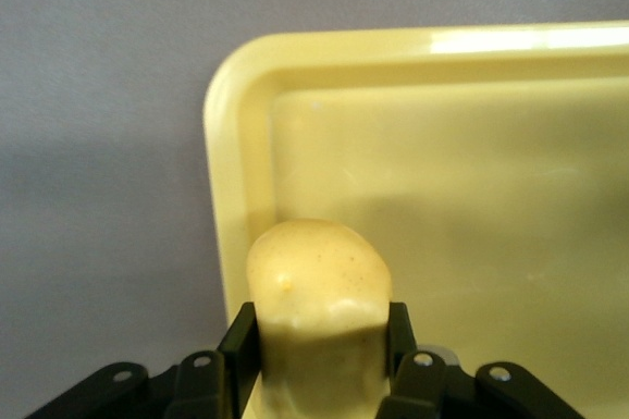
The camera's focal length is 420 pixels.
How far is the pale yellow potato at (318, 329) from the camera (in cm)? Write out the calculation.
Physical size: about 4.3 cm
Endpoints: (259, 329), (386, 329)
Size in pixels = 386 - 259 = 127 px
Distance = focal length * physical size / size in pixels = 420 * 4.3 / 127 = 14.2 cm
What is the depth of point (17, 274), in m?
0.22
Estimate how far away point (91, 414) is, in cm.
9.3
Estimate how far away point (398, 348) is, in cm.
12.7
